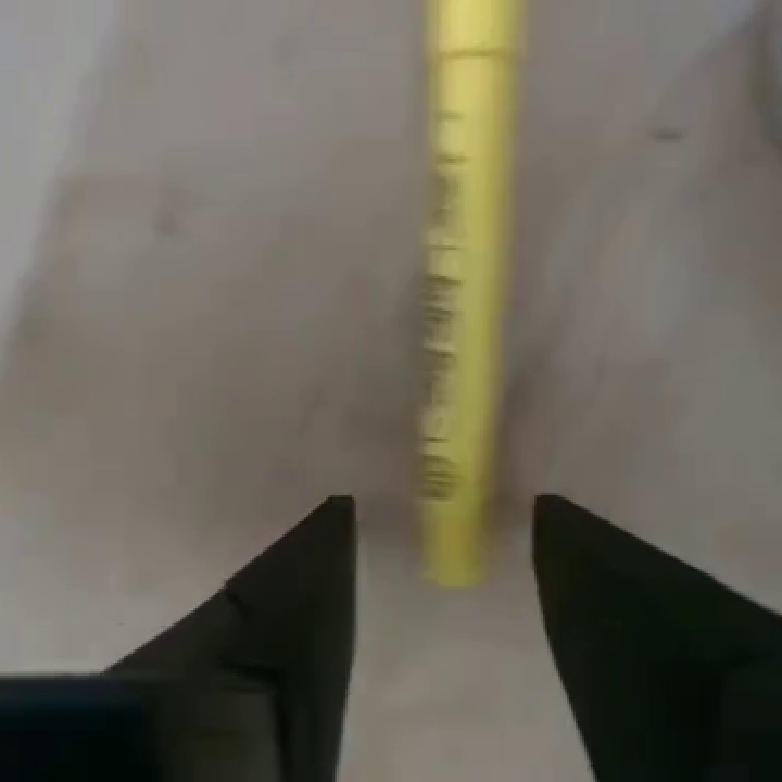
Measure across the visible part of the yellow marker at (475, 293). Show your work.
Real size ≈ 1.1 cm
Endpoints: (425, 290), (506, 295)
Apparent size = √((506 − 425)² + (295 − 290)²) = 81 px
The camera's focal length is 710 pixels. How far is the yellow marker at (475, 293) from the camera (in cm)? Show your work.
Depth = focal length × real size ÷ apparent size = 710 × 1.1 ÷ 81 = 9.6 cm
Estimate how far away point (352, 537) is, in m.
0.095
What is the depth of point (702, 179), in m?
0.099
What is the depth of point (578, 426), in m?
0.104
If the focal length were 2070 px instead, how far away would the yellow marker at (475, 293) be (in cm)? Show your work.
Depth = focal length × real size ÷ apparent size = 2070 × 1.1 ÷ 81 = 28.1 cm
